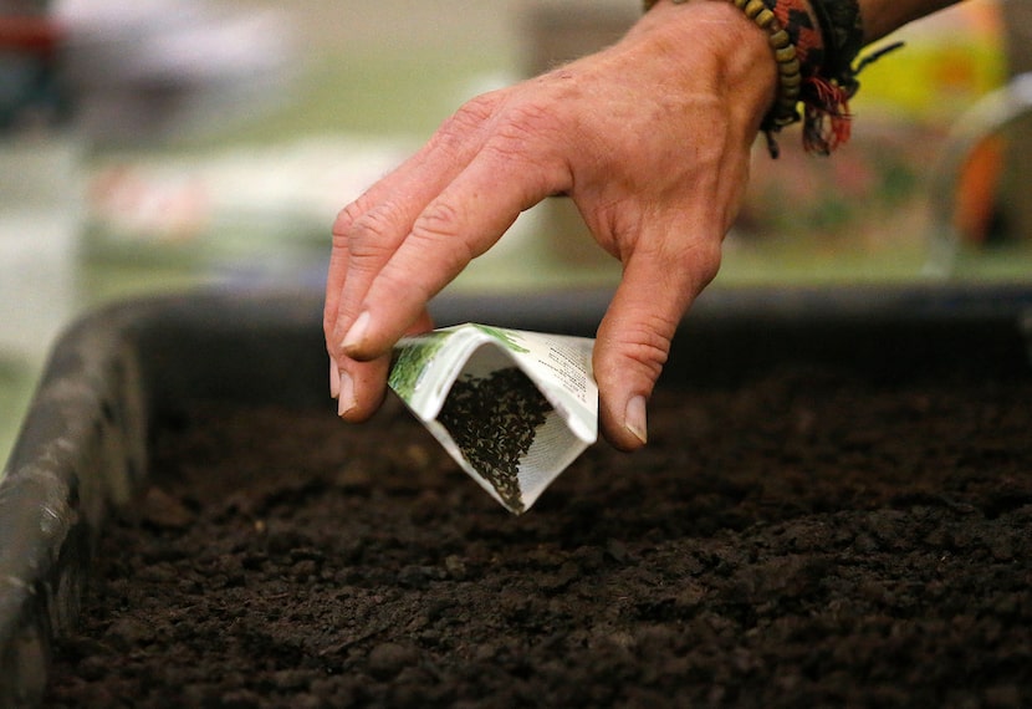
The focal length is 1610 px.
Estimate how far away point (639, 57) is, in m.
0.526
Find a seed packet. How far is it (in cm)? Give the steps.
Position in the image: (502, 403)
Opposite edges: (396, 351), (587, 445)
Span in pixels = sqrt((587 - 396)**2 + (445 - 351)**2) = 213 px
True span ~ 6.6 cm
Depth = focal length * true span / span in pixels = 1610 * 6.6 / 213 = 49.9 cm
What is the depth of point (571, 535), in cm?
55.3
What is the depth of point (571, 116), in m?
0.496
